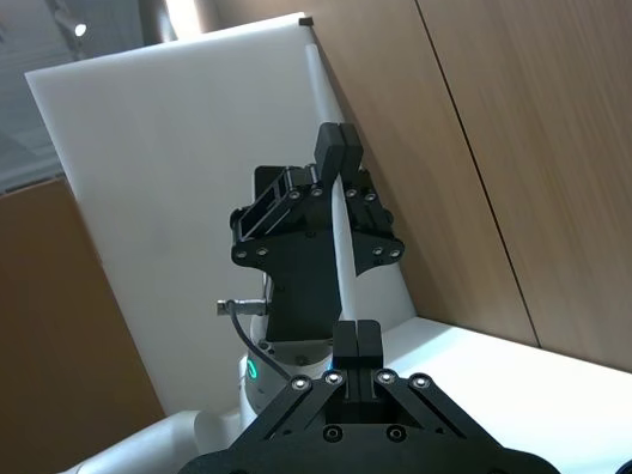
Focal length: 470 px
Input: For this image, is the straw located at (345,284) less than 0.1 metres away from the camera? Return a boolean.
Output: False
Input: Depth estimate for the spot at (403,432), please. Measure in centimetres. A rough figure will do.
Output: 12 centimetres.
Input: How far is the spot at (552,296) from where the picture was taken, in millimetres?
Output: 623 millimetres.
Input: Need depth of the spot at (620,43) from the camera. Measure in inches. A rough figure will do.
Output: 16 inches.
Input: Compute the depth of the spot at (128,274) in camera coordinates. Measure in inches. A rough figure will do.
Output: 32 inches.
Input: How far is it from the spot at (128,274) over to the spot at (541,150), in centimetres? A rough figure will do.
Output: 67 centimetres.
